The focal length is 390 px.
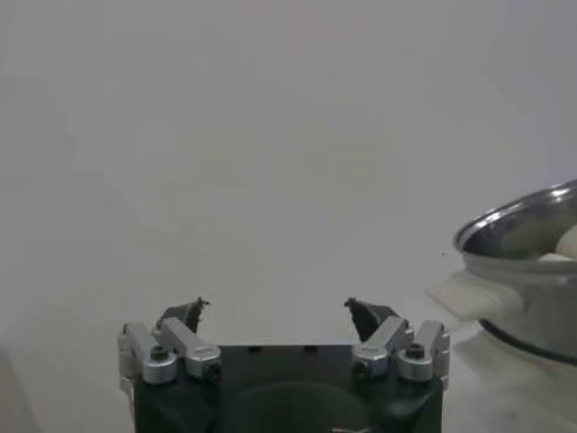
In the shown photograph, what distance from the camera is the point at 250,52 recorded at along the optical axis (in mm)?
604

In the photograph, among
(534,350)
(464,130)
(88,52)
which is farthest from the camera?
(464,130)

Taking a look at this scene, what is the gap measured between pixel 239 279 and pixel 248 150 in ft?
0.699

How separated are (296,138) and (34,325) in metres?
0.532

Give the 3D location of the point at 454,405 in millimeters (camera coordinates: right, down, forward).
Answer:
(208, 238, 503)

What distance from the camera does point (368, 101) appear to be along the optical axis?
63.4 cm

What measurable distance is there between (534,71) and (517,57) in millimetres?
36

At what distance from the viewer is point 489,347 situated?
0.320 meters

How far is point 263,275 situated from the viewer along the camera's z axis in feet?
2.119

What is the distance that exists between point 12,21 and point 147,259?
42.0 cm

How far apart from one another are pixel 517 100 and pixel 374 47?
0.828ft

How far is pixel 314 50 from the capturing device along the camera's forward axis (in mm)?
615

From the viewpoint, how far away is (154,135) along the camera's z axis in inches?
23.57

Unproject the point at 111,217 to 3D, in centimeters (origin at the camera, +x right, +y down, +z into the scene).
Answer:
(-28.8, 0.1, 60.3)

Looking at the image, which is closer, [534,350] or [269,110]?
[534,350]

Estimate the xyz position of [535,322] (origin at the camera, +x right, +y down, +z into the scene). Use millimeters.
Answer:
(169, 73, 279)

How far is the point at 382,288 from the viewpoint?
2.216 ft

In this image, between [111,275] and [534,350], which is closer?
[534,350]

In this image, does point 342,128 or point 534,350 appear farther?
point 342,128

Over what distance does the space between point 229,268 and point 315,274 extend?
14.4 centimetres

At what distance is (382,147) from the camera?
646 millimetres

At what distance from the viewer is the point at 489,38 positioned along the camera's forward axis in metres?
0.642

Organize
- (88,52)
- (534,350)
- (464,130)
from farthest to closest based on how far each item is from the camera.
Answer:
(464,130)
(88,52)
(534,350)
